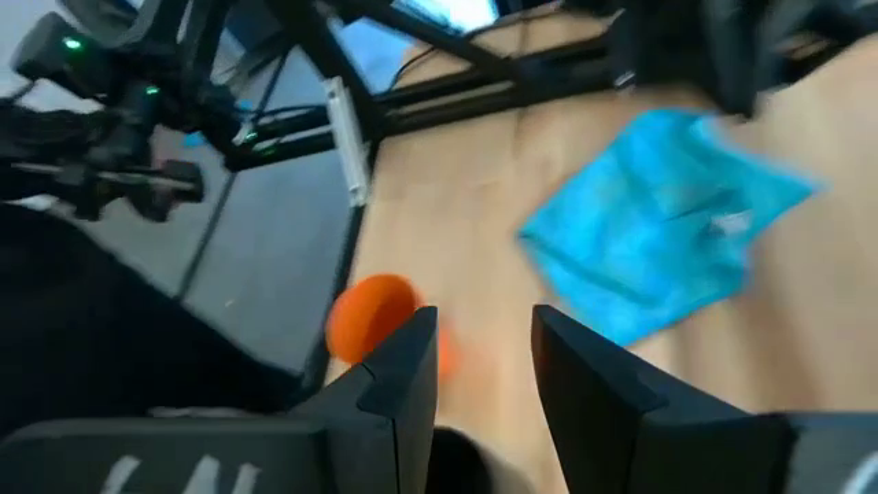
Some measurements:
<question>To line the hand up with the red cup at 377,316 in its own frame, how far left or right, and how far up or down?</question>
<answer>Go 6.8 centimeters to the left and 12.4 centimeters down.</answer>
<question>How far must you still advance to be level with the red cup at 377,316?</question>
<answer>Roughly 22.5 centimeters ahead of the tips.</answer>
